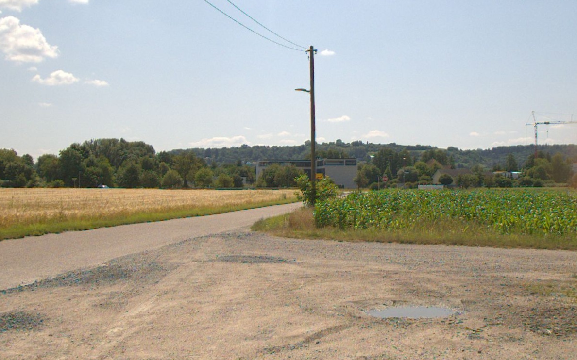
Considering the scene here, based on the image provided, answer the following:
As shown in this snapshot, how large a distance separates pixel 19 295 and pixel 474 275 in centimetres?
722

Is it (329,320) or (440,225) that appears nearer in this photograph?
(329,320)

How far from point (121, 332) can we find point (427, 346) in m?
3.19

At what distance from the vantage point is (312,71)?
4098 cm

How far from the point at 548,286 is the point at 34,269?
343 inches

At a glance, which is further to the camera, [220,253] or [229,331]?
[220,253]

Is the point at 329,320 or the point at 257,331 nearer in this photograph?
the point at 257,331

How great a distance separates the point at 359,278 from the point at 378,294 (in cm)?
162

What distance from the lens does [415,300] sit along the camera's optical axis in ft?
35.4

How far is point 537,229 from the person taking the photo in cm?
1981

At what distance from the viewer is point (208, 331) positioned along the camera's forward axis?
8.42m

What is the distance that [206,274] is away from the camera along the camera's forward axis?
13317mm

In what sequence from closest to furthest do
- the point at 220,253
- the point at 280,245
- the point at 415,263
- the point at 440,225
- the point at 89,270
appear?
the point at 89,270, the point at 415,263, the point at 220,253, the point at 280,245, the point at 440,225

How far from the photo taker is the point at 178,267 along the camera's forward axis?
1412 cm

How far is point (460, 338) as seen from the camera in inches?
319

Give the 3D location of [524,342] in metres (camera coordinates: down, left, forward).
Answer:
(1.53, -2.32, 7.71)

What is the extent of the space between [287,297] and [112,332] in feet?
10.3

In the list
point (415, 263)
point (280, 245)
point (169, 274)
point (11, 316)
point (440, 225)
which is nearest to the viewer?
point (11, 316)

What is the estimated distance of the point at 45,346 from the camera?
25.2 feet

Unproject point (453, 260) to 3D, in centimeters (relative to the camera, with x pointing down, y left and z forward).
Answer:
(153, -331, 1567)

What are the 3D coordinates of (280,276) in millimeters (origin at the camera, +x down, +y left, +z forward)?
(1551, 143, 13296)

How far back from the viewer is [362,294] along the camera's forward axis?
11254 millimetres

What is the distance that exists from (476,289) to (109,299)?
5.26 meters
